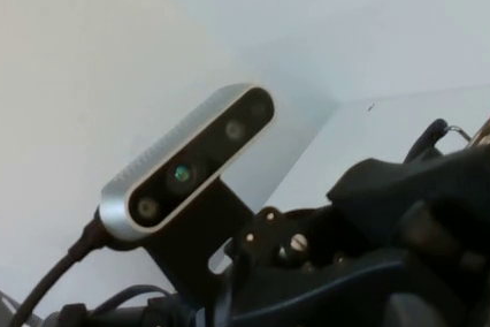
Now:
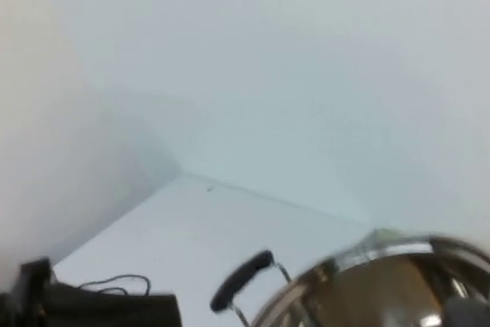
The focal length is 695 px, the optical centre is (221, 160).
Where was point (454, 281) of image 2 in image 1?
out of view
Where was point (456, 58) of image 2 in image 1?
out of view
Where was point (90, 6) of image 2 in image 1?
out of view
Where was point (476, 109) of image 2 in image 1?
out of view
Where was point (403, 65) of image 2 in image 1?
out of view
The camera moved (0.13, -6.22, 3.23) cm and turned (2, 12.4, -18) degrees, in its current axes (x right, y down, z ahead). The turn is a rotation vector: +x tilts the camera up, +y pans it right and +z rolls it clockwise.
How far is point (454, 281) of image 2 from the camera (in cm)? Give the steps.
In image 1: out of view, so can't triangulate
Depth ≈ 60.8 cm
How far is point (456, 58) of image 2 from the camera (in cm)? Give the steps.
In image 1: out of view, so can't triangulate
Depth ≈ 63.7 cm
